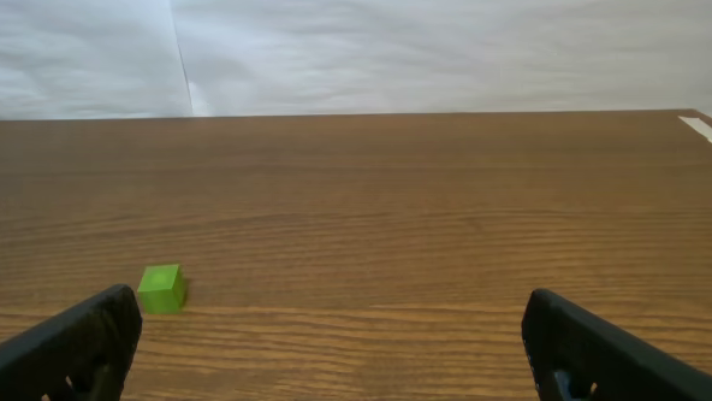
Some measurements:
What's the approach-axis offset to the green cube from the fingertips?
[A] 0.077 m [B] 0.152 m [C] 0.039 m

[B]

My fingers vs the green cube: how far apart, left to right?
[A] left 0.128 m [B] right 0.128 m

[A]

